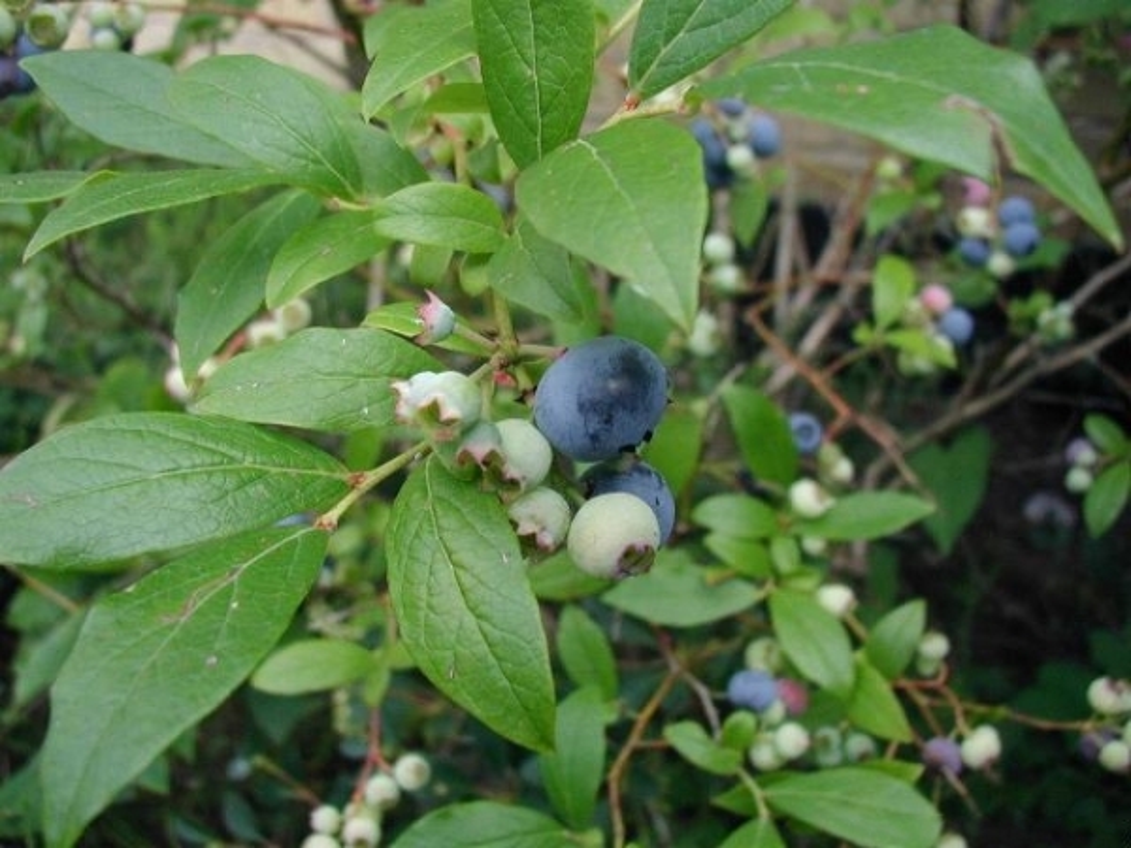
Query: In terms of depth, which comes first from the camera: the berry cluster @ (996,230) or the green leaf @ (935,108)?
Result: The green leaf
Query: camera to the cluster of green berries @ (570,428) distance pls
Result: 209 mm
Query: Give me the depth of the point at (1054,571).
Result: 575 mm
Query: The berry cluster @ (996,230) from the green leaf @ (935,108), distance?
Result: 233 mm
Query: The ripe blue blueberry @ (602,398) is how far from the camera?
Result: 210 mm
Query: Give me the depth of the unripe green berry @ (613,536).
Result: 208 mm
